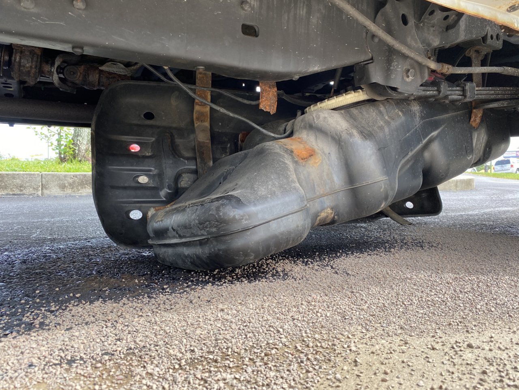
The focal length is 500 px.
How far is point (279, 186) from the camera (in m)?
1.04
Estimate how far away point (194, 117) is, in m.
1.31
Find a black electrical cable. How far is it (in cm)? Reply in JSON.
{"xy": [221, 109], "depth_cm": 119.2}
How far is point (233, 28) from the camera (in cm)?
96.4
